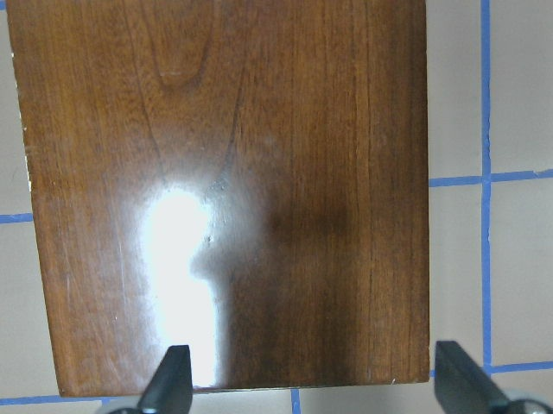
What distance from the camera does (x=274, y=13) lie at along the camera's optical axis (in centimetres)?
26.1

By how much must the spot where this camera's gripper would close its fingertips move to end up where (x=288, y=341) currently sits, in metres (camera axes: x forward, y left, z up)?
(0.129, 0.006, -0.040)

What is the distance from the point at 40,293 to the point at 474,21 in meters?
0.612

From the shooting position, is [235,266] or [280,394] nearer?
[235,266]

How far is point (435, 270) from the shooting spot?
1.619ft

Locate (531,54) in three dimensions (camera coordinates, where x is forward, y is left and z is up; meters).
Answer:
(0.458, -0.289, 0.175)

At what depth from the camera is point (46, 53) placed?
0.265m

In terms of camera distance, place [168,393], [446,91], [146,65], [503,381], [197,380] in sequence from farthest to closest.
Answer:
[503,381]
[446,91]
[197,380]
[146,65]
[168,393]

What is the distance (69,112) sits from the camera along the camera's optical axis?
0.270m

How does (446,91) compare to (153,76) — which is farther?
(446,91)

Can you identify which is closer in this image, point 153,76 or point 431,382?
point 153,76

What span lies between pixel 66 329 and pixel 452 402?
266mm

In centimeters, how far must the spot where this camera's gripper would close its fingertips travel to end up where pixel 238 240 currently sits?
13.2

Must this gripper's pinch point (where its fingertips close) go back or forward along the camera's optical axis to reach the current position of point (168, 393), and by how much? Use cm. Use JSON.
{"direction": "back", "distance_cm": 4.2}

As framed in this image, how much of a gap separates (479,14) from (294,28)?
0.305m

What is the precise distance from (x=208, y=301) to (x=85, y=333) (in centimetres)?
9.4

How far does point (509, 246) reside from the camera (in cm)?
48.8

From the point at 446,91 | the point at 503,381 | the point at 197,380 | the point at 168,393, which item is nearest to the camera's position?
the point at 168,393

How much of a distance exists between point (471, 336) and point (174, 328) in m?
0.392

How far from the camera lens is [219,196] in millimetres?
277

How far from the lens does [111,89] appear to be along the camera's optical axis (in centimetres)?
26.8

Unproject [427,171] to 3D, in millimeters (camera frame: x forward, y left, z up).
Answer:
(273, -100, 24)

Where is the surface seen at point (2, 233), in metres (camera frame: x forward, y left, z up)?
(0.486, 0.340, -0.033)

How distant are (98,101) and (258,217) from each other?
0.438 feet

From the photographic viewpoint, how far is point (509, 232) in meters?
0.486

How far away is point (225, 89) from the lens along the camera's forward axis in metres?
0.268

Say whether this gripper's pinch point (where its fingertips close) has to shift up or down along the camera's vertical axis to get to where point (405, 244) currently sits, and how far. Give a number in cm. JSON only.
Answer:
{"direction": "up", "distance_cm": 3.2}
